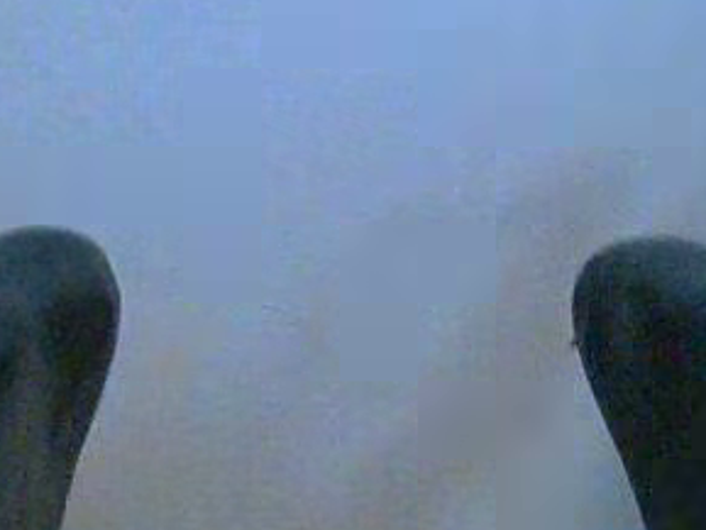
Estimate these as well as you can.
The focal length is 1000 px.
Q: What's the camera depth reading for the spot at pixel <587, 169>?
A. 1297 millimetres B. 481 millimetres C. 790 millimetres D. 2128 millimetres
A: B.
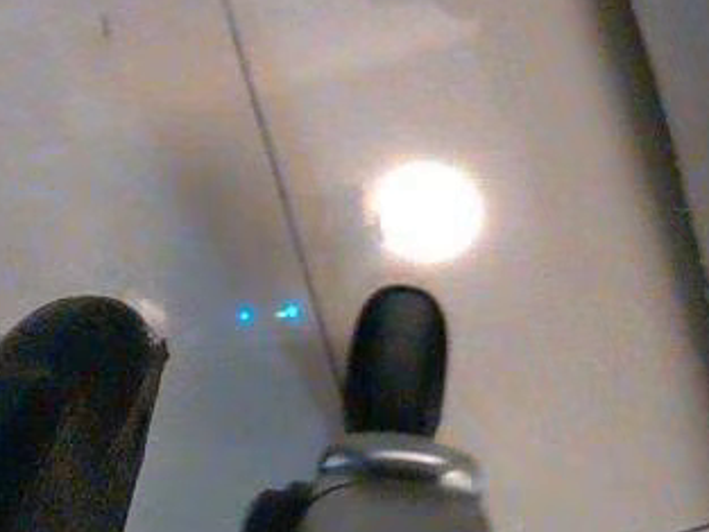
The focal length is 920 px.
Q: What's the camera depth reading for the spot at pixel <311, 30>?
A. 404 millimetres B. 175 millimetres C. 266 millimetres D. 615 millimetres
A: D.
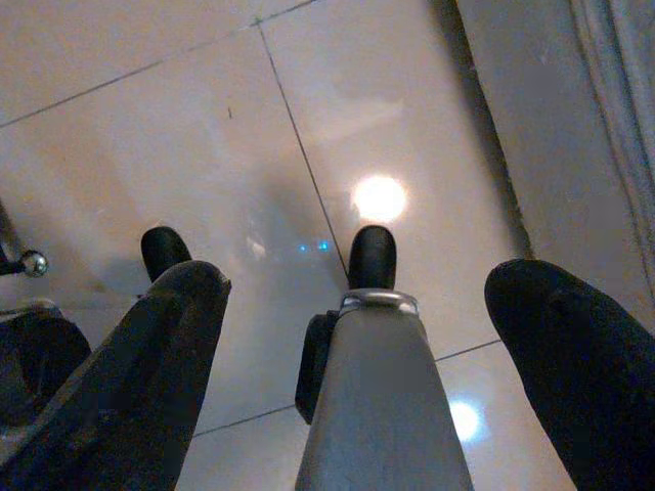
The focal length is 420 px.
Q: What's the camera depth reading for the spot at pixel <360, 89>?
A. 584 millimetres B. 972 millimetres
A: A.
